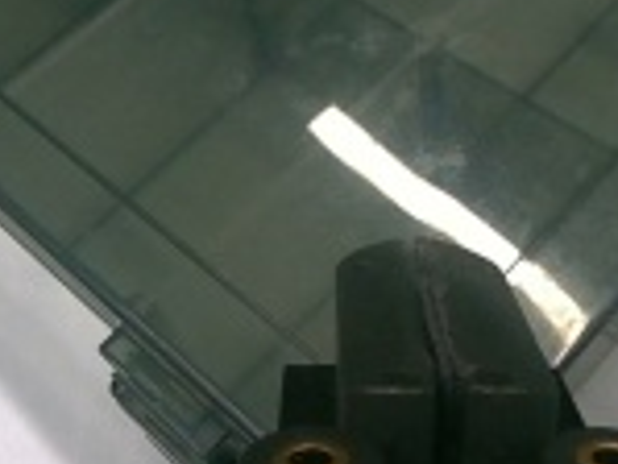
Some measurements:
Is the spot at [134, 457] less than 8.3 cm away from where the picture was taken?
no

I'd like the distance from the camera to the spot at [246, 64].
19.1 cm

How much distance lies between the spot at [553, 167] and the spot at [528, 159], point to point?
0.4 cm

